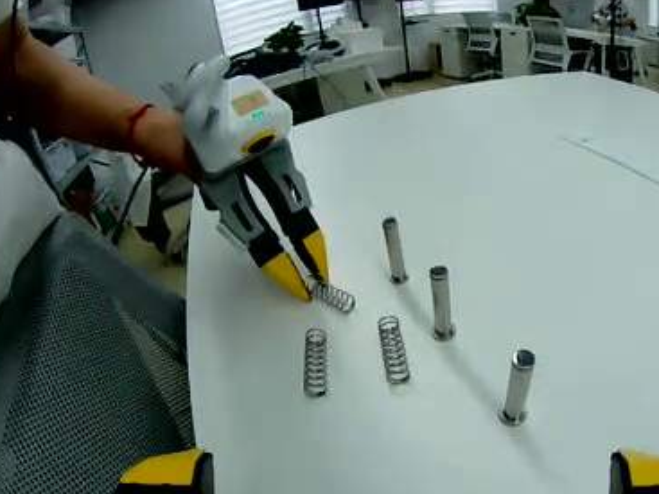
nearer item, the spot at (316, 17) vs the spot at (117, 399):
spot at (117, 399)
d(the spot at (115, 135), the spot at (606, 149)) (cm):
62.5
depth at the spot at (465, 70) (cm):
424.5
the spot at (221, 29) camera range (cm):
393.3
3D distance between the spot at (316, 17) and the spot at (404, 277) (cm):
481.5
